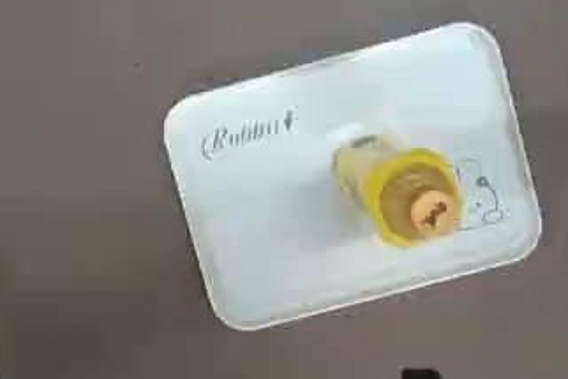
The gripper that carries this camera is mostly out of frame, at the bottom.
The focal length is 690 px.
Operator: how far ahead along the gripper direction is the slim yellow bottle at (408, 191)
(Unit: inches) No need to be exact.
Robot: Around 11 inches forward.
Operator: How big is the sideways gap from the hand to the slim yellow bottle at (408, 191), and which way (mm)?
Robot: 110 millimetres right, roughly.
